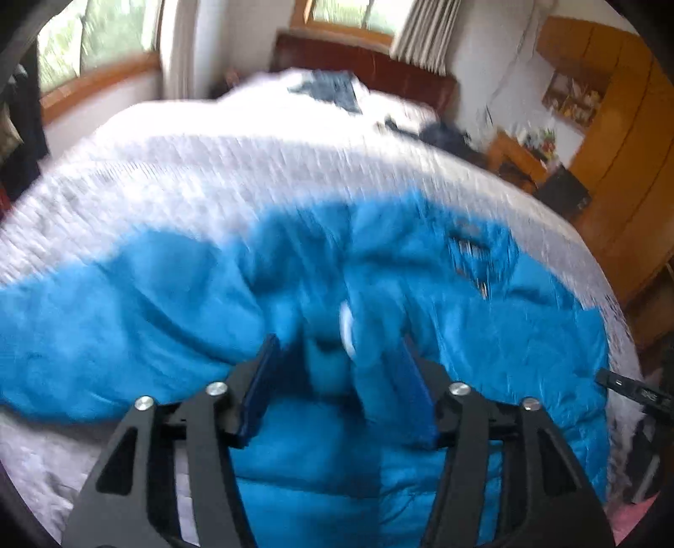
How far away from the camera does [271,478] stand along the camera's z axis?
0.358 ft

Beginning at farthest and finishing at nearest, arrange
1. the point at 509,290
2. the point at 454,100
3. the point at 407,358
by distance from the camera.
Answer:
the point at 454,100 → the point at 509,290 → the point at 407,358

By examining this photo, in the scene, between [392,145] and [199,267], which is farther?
[392,145]

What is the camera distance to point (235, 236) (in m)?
0.245

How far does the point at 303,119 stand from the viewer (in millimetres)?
490

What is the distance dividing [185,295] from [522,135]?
3.149 meters

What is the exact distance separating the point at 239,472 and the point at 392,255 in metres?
0.221

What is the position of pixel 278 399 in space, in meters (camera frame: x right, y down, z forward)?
(-0.036, 0.073, 0.142)

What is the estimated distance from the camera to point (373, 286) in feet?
0.700

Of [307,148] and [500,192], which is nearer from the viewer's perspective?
[307,148]

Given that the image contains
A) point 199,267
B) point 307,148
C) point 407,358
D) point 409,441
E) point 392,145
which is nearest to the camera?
point 407,358

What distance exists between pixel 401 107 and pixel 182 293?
7.426ft

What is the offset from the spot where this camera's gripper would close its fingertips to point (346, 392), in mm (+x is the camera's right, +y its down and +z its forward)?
(5, 38, 24)

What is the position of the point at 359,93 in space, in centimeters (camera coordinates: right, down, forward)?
(17.1, -152.5, 173.9)

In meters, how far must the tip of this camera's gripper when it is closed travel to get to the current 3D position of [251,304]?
0.068

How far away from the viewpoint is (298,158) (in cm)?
36.5

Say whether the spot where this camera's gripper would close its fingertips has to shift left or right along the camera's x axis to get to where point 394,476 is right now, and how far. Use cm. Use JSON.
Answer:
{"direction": "right", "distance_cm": 3.4}

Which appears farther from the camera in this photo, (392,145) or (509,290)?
(392,145)

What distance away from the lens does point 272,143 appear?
0.384 metres

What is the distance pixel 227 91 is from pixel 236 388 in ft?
9.350

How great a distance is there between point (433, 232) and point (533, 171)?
7.467 ft

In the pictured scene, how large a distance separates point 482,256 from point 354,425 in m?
0.257

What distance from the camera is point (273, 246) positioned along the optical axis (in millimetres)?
201

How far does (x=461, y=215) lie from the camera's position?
0.347 m

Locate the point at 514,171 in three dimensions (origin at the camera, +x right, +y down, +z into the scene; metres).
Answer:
(1.405, -0.852, 1.593)

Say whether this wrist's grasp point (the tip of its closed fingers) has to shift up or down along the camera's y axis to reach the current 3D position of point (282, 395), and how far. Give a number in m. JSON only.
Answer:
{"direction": "down", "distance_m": 0.036}

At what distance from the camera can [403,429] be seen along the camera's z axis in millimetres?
138
